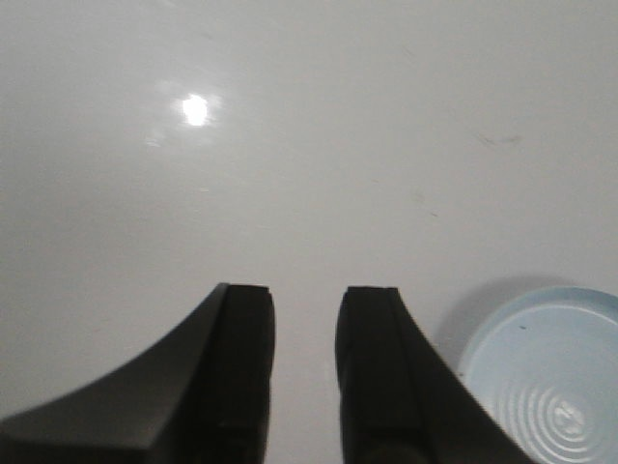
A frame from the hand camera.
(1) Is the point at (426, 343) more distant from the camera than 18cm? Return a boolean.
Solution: false
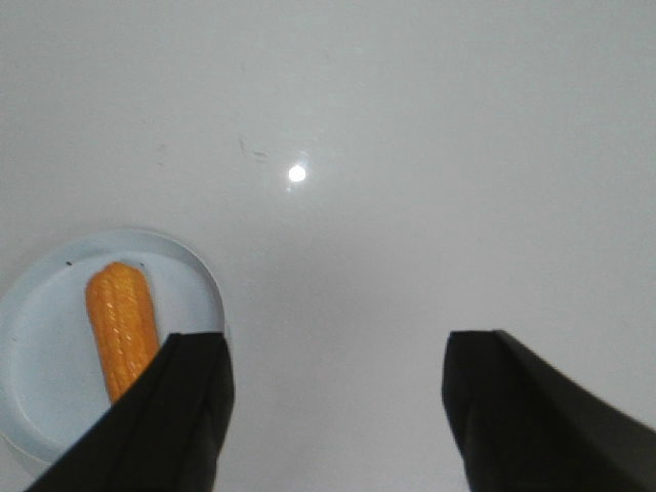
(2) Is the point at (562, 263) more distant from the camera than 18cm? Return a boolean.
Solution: true
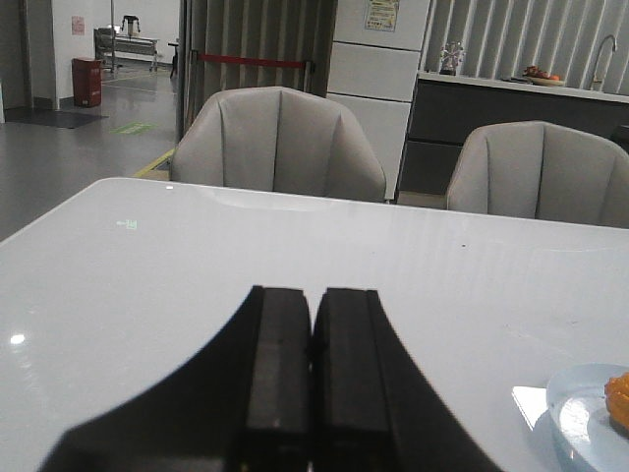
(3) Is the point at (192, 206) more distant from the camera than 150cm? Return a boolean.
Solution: false
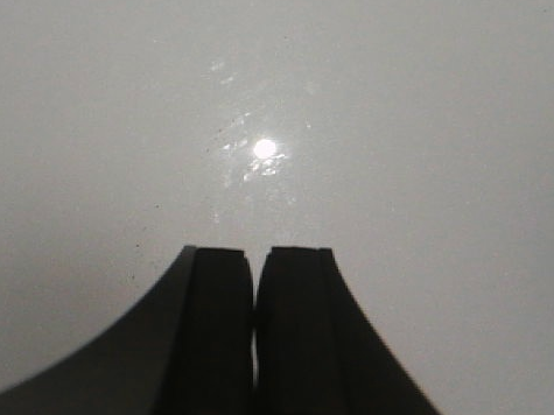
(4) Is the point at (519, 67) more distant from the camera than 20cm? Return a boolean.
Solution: true
